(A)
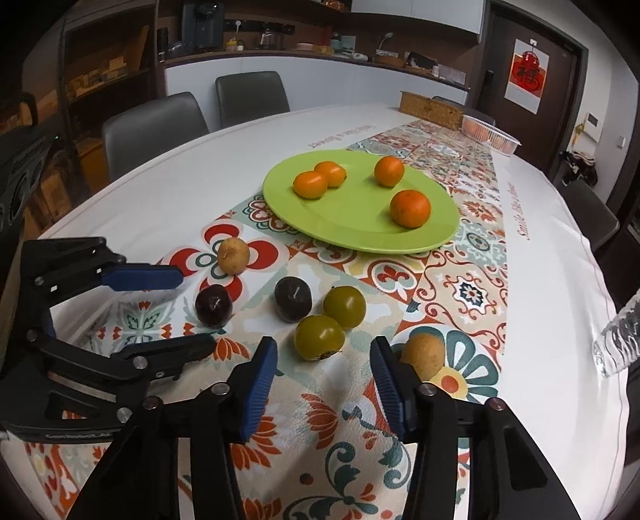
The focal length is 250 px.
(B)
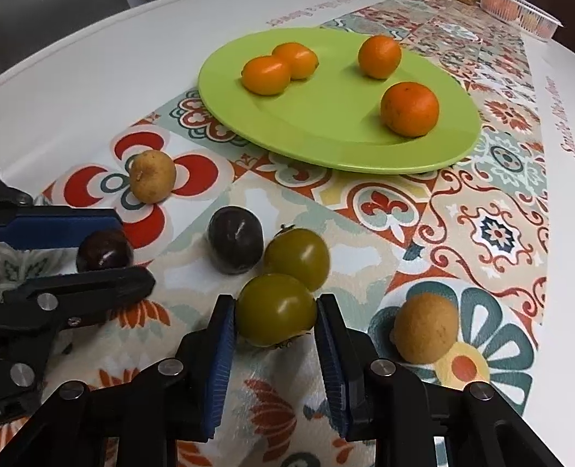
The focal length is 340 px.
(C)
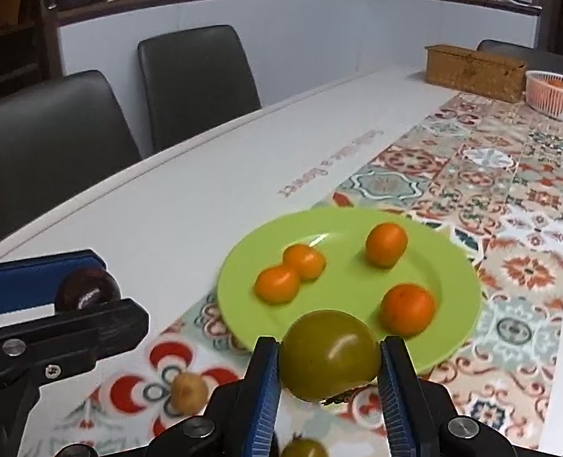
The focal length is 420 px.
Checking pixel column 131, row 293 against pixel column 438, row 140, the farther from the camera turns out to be pixel column 438, row 140.
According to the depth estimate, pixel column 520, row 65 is 0.864 m from the camera.
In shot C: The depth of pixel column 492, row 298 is 0.336 m.
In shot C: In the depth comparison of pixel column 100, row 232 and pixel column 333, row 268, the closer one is pixel column 333, row 268.
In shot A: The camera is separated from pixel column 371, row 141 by 0.445 m.
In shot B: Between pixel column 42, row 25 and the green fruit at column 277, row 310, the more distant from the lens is pixel column 42, row 25.
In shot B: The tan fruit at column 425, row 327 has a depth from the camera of 0.118 m.
